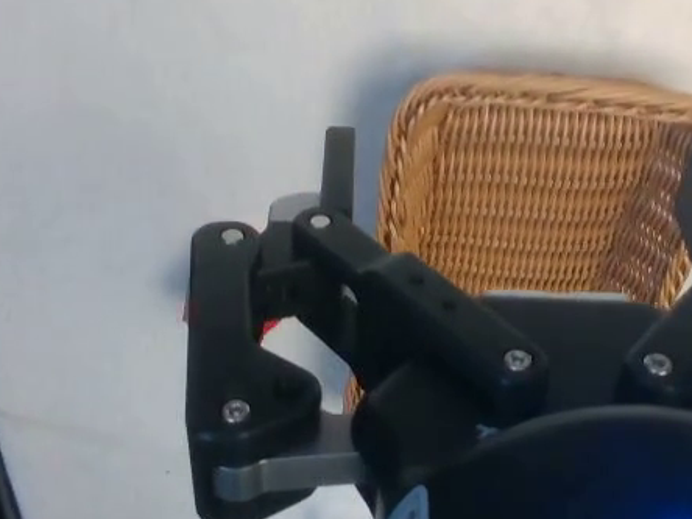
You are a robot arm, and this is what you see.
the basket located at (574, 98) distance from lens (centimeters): 48
